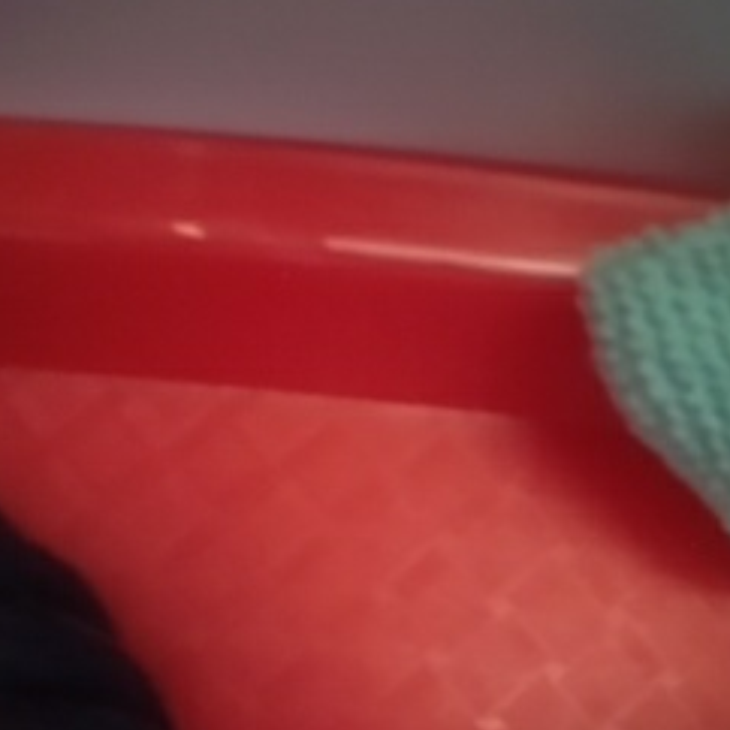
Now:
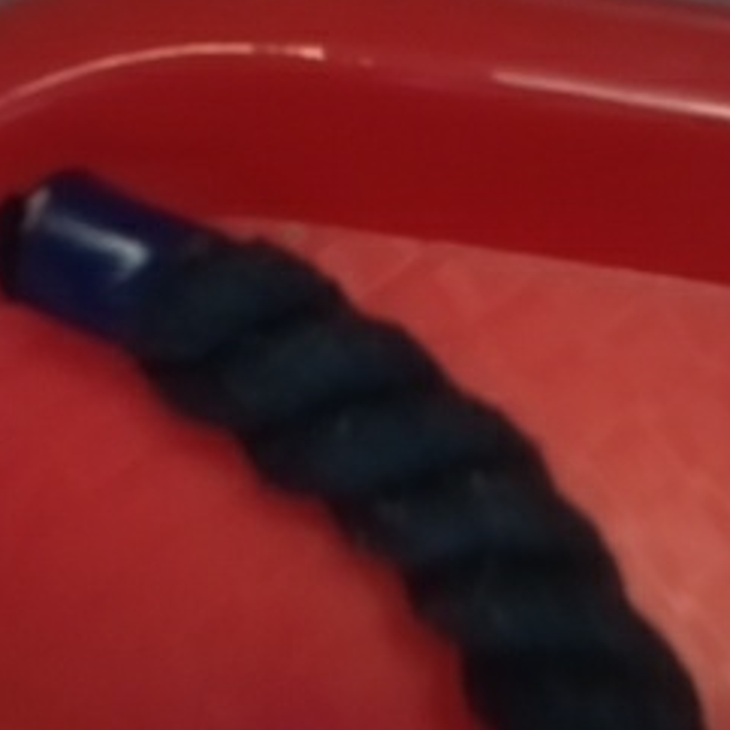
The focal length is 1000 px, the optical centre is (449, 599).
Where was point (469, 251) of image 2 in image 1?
[38, 373]
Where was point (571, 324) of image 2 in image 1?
[137, 438]
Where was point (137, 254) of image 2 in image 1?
out of view
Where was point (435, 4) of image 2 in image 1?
out of view
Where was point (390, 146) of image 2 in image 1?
out of view
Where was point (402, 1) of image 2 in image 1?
out of view
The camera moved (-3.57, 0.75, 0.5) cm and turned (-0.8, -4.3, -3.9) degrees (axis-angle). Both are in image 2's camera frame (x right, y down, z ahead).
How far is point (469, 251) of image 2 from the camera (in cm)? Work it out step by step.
Same point in image 1: (38, 373)
Lens distortion: small
Corrected for the turn = (38, 373) rotated by (0.8, 4.3, 3.9) degrees = (138, 340)
Shift in x = 138 - 469 = -331 px
Pixels from centre = 138 - 449 = -311 px
Depth = (focal length * move right - pixels from centre * move ahead) / shift = (1000 * (-3.57) - (-311) * 0.5) / (-331) = (-3570 - (-155.5)) / (-331) = -3414.5 / (-331) = 10.3 cm
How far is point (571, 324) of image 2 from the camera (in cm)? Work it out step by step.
Same point in image 1: (137, 438)
Lens distortion: small
Corrected for the turn = (137, 438) rotated by (0.8, 4.3, 3.9) degrees = (229, 409)
Shift in x = 229 - 571 = -342 px
Pixels from centre = 229 - 449 = -220 px
Depth = (focal length * move right - pixels from centre * move ahead) / shift = (1000 * (-3.57) - (-220) * 0.5) / (-342) = (-3570 - (-110)) / (-342) = -3460 / (-342) = 10.1 cm
